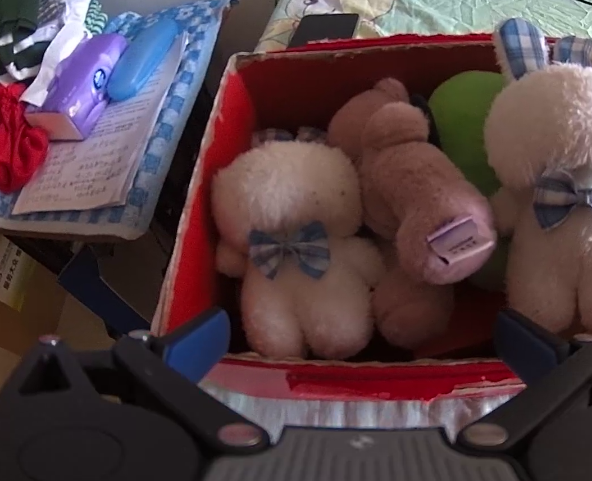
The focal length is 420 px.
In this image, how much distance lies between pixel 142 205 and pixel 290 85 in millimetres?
226

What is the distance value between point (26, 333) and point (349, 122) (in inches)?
53.14

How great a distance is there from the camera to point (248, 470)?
0.06m

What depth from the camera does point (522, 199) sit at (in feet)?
0.52

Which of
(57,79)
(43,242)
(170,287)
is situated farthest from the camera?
(43,242)

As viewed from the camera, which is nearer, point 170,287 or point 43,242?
point 170,287

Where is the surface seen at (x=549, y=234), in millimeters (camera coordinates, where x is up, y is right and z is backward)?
(1, 102, -147)

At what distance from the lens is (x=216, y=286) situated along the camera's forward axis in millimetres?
225

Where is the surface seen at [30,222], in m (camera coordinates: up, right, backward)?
(0.015, -0.334, -0.444)

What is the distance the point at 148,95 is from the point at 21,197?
21.8cm

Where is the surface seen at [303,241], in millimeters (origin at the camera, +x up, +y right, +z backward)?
(-1, 4, -203)

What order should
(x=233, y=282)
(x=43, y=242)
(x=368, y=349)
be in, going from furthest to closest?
(x=43, y=242), (x=233, y=282), (x=368, y=349)

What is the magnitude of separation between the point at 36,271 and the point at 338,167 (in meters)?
1.31

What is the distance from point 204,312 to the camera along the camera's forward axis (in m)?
0.13

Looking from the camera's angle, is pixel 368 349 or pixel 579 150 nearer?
pixel 579 150

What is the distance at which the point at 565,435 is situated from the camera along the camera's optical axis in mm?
51

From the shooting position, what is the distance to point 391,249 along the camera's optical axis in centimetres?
21.1

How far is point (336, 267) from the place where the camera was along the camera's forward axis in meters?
0.20

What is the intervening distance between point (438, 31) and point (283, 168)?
342 millimetres

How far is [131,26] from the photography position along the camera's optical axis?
2.006 feet

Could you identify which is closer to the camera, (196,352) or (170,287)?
(196,352)

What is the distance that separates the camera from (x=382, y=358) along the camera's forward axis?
0.20 metres

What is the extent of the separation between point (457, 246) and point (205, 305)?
5.03 inches
